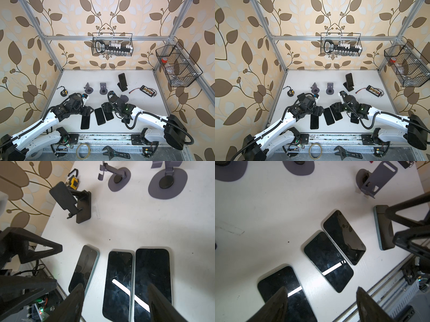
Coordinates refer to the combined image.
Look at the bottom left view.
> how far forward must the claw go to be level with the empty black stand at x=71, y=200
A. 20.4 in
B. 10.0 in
B
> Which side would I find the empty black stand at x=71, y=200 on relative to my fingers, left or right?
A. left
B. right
A
